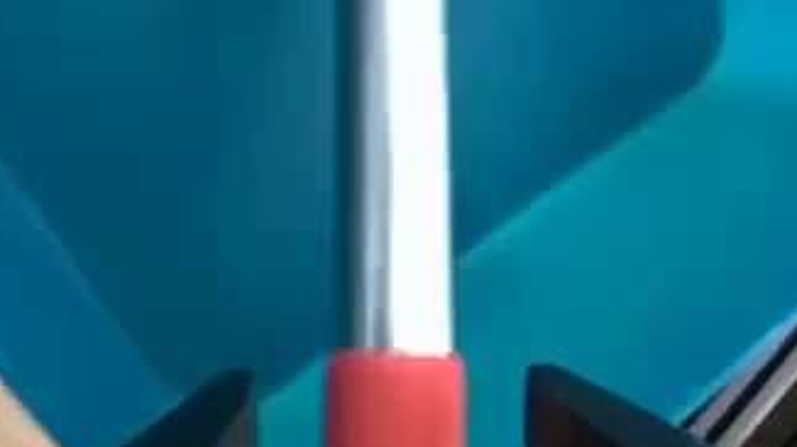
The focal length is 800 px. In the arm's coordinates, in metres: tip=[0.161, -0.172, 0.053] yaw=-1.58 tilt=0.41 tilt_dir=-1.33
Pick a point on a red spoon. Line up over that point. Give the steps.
Red spoon: pixel (387, 279)
Going straight down, the gripper lands at: (406, 409)
Error right in the picture ≈ -0.005 m
Error up in the picture ≈ 0.020 m
Picture right, in the arm's axes = (cos(yaw), sin(yaw)) = (cos(-1.58), sin(-1.58)) = (-0.009, -1.000)
Picture up, in the arm's axes = (-sin(yaw), cos(yaw)) = (1.000, -0.009)
Move = error right · picture right + error up · picture up = -0.005 · (-0.009, -1.000) + 0.020 · (1.000, -0.009) = (0.020, 0.005) m
Target = tip + move = (0.161, -0.172) + (0.020, 0.005) = (0.181, -0.167) m
Length of the move = √(0.020² + 0.005²) = 0.021 m
Lined up already (within 0.02 m)? 0.021 ≥ 0.02, so no
